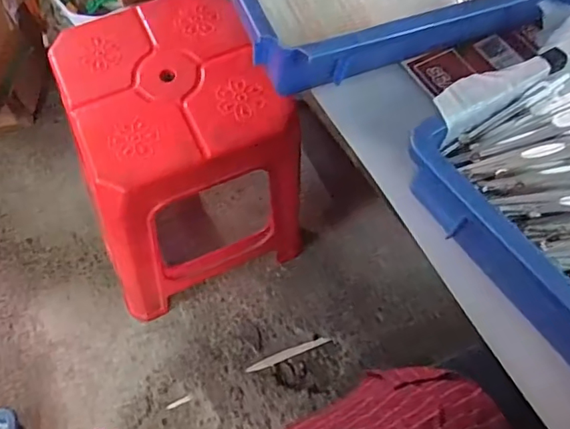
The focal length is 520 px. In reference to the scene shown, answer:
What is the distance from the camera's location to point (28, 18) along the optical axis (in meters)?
0.979

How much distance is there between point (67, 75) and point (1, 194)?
50.9cm

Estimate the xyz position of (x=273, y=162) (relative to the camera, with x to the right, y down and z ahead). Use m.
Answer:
(-0.019, -0.070, 0.691)

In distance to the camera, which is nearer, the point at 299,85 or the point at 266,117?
the point at 299,85

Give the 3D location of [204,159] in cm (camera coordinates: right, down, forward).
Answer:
(-9.7, -6.6, 60.9)

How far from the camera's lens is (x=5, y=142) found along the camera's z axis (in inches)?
41.49

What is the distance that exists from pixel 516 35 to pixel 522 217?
0.714ft

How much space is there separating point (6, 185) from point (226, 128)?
25.51 inches

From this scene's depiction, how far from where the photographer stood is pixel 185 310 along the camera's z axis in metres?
0.982

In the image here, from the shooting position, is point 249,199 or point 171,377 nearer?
point 171,377

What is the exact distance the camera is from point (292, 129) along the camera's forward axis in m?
0.679

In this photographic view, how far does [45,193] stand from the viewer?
3.394 ft

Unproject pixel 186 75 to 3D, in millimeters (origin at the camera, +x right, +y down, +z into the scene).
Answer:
(-127, -178, 642)

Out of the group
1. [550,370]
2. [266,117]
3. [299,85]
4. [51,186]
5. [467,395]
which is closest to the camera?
[550,370]

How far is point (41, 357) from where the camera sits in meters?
0.909

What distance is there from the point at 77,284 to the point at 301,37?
70.4 cm

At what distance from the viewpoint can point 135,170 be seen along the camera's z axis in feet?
1.935

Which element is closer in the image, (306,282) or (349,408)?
(349,408)

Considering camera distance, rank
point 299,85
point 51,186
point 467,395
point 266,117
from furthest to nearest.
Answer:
point 51,186
point 266,117
point 467,395
point 299,85

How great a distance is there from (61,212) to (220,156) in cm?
55.8

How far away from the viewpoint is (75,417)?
887mm

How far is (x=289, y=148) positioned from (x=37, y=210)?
60.6cm

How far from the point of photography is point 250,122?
62.3 centimetres
